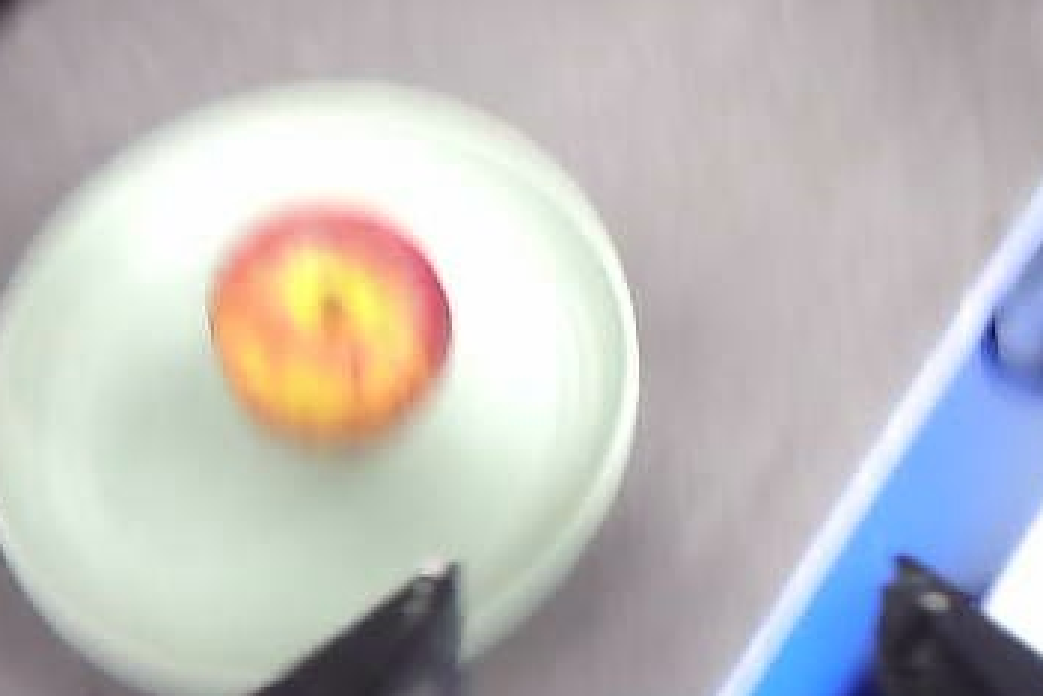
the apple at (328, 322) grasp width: 6.6 cm.
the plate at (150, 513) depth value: 42.3 cm.
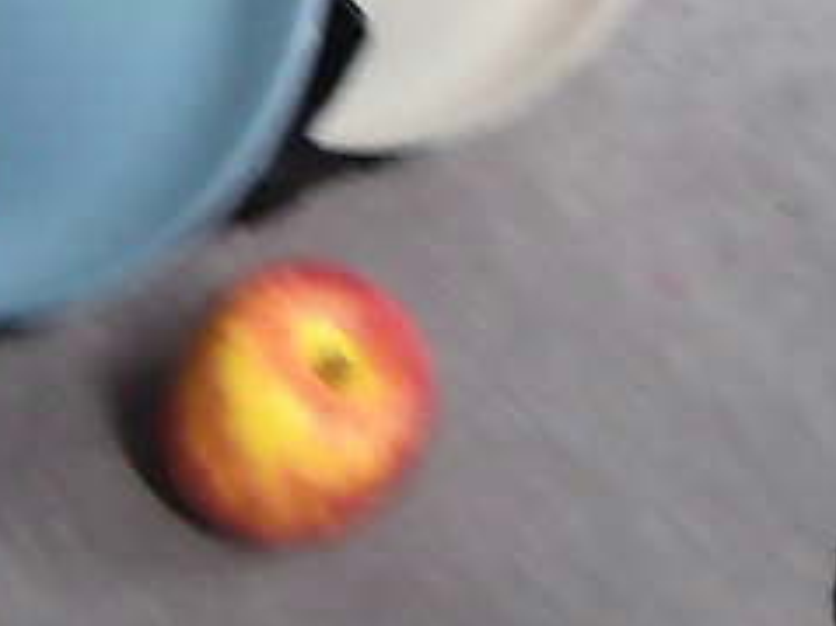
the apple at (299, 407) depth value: 41.0 cm.
